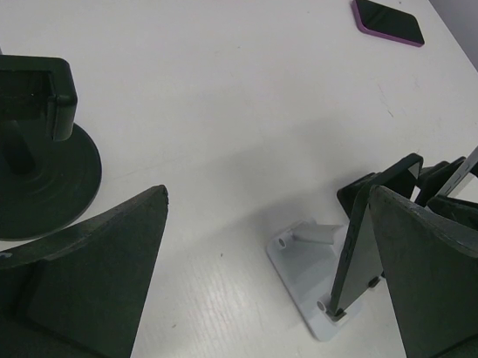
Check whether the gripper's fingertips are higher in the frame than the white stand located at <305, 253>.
yes
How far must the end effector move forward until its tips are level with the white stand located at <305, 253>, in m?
0.064
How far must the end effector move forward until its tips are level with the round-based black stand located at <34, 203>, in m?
0.059
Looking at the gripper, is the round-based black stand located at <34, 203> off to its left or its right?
left
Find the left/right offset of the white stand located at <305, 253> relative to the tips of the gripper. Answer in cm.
3.7 right
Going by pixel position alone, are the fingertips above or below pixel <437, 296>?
above
